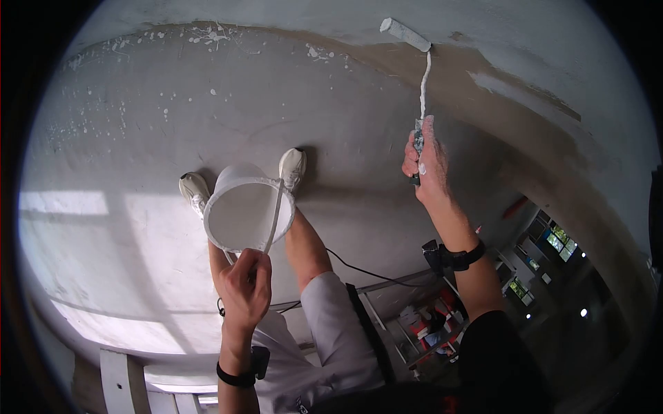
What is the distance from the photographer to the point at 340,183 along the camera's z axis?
41.23 inches

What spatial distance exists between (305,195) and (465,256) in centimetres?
79.3

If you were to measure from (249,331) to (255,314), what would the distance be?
0.039 metres

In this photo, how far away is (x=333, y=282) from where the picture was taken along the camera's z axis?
51.5cm

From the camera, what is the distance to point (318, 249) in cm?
62.3

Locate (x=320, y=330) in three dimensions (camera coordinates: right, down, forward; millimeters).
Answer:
(-53, 262, 449)

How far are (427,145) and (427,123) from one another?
0.039m

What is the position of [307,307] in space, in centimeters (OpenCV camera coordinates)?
(-8.9, 21.8, 48.8)

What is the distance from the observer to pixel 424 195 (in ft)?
1.059

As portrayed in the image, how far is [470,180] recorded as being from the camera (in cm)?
175.8

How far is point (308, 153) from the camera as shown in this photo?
85.4 centimetres

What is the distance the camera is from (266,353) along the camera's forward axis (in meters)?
0.308

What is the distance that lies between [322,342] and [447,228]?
37.6 centimetres

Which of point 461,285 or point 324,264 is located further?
point 324,264

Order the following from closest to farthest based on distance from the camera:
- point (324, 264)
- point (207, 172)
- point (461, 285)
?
point (461, 285) < point (324, 264) < point (207, 172)

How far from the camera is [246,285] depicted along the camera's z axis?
0.830ft

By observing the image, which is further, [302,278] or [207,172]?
[207,172]

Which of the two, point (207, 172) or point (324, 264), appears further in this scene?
point (207, 172)

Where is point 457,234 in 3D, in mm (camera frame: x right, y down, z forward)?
(186, 25, 310)

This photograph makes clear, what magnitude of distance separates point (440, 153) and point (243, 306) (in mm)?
359

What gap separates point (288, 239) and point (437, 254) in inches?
18.03

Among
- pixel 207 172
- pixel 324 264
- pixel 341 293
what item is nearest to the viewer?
pixel 341 293

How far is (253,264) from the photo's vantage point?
27.3cm
